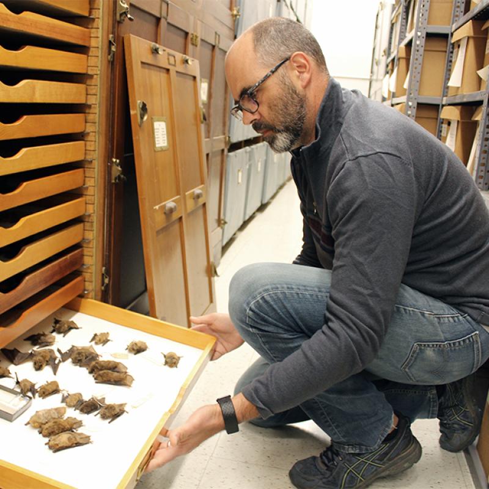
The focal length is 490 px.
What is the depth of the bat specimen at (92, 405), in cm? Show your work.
Edges: (76, 409), (104, 400)
True span ≈ 6.7 cm
Span in the image = sqrt((104 - 76)^2 + (409 - 400)^2) = 29 px
Distance = focal length * true span / span in the image = 490 * 6.7 / 29 = 113.2 cm
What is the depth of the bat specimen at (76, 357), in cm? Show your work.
Edges: (60, 355), (99, 356)
True span ≈ 10.3 cm
Span in the image = sqrt((99 - 60)^2 + (356 - 355)^2) = 39 px
Distance = focal length * true span / span in the image = 490 * 10.3 / 39 = 129.4 cm
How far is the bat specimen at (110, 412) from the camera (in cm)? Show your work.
Edges: (98, 411), (126, 411)
True span ≈ 6.2 cm
Span in the image = 126 - 98 = 28 px
Distance = focal length * true span / span in the image = 490 * 6.2 / 28 = 108.5 cm
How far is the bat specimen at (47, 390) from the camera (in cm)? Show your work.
Edges: (37, 393), (58, 385)
True span ≈ 5.4 cm
Span in the image = sqrt((58 - 37)^2 + (393 - 385)^2) = 22 px
Distance = focal length * true span / span in the image = 490 * 5.4 / 22 = 120.3 cm
